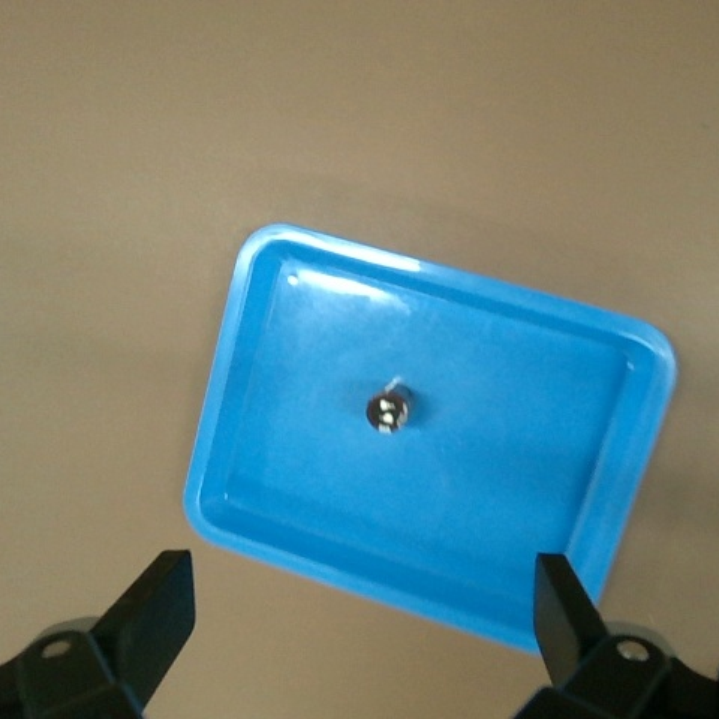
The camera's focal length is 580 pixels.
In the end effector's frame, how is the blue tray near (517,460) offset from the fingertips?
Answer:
4.0 in to the right / 1.5 in down / 11.6 in forward.
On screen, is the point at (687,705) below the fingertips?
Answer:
Yep.
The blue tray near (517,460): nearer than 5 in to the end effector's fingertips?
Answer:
Nope.
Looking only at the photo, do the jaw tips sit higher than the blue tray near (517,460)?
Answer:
Nope.
